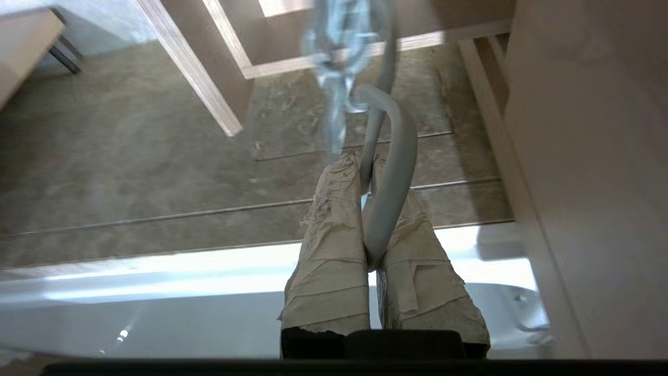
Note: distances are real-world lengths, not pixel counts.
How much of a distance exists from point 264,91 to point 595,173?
1.780 ft

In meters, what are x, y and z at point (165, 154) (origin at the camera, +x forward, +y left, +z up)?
(0.592, 0.303, 0.067)

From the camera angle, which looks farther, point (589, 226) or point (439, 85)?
point (439, 85)

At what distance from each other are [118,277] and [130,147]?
24.9 cm

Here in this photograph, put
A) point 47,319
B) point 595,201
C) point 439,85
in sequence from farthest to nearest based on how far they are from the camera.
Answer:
1. point 47,319
2. point 439,85
3. point 595,201

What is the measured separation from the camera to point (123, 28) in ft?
2.640

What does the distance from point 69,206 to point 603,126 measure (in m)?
0.728

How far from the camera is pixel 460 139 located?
0.468 meters

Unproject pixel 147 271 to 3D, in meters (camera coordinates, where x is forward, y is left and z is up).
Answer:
(0.496, 0.281, -0.116)

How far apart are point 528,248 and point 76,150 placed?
0.792 metres

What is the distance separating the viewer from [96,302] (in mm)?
557

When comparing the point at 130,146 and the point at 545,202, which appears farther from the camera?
the point at 130,146

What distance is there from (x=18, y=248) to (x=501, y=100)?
0.752 meters

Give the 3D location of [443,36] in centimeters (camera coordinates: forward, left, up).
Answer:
(41.8, -13.2, 19.5)

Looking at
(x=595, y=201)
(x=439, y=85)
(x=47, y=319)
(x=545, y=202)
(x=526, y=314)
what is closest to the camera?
(x=595, y=201)

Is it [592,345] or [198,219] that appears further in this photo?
[198,219]

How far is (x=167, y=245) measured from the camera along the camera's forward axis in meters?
0.481

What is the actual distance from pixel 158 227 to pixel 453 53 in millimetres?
551

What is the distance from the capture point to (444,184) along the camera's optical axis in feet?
1.426

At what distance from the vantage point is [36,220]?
0.573m

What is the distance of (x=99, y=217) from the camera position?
0.543 m

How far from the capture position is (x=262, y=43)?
0.495m

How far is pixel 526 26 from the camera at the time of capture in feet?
0.986
